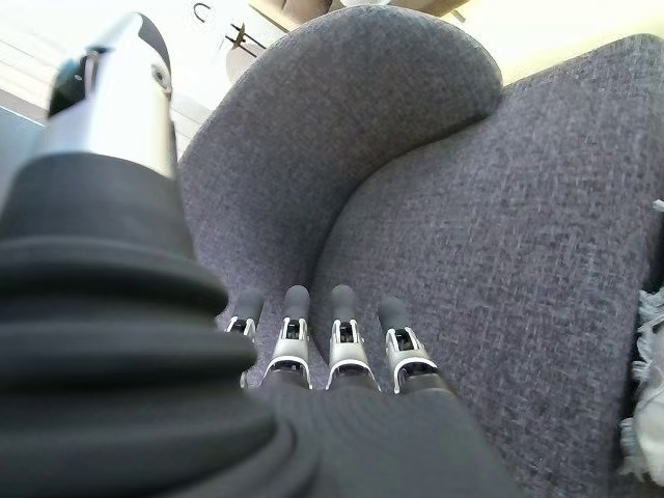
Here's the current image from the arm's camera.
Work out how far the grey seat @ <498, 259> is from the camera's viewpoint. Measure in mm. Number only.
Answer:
389
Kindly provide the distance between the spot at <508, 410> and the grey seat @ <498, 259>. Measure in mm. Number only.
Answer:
159
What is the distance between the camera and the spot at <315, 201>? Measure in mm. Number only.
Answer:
790
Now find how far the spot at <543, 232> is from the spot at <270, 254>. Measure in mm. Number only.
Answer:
530
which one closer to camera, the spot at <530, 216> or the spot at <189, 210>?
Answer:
spot at <530, 216>
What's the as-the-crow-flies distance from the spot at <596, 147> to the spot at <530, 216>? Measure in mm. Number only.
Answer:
98
